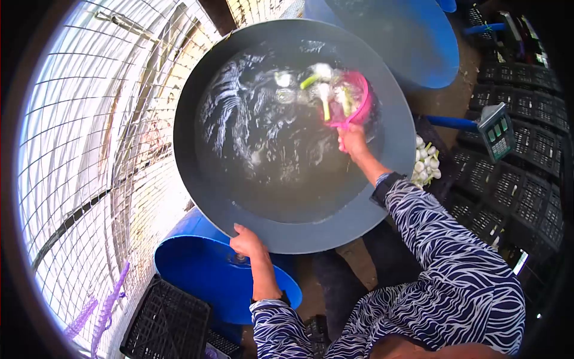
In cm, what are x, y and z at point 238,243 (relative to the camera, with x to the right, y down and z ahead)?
(-13.8, 15.7, 41.0)

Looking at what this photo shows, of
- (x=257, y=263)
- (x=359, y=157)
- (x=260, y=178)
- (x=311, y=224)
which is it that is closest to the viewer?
(x=257, y=263)

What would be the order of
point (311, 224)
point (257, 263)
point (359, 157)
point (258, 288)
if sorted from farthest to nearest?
point (311, 224) > point (359, 157) > point (257, 263) > point (258, 288)

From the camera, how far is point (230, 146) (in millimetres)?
489

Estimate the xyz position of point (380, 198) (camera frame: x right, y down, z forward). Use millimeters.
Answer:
(191, 46, 384)

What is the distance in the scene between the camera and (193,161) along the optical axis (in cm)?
47.0

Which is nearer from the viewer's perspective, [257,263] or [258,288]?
[258,288]

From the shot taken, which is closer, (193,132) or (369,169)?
(369,169)

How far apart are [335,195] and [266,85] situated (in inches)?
15.85

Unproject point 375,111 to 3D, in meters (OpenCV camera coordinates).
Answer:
(0.247, -0.208, 0.503)

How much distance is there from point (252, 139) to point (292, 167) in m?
0.142

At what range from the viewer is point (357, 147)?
420mm

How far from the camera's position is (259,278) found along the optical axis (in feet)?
1.109

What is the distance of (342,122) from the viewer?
0.495 metres

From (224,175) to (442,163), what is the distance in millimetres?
991

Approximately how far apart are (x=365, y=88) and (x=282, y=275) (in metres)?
0.612

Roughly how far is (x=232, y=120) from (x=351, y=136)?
12.63 inches

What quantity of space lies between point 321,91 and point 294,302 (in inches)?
28.40

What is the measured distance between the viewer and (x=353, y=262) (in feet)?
3.655

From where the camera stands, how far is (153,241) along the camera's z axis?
54.3cm

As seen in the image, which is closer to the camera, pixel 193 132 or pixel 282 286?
pixel 193 132

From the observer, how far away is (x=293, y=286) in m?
0.543

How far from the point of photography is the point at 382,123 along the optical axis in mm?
510
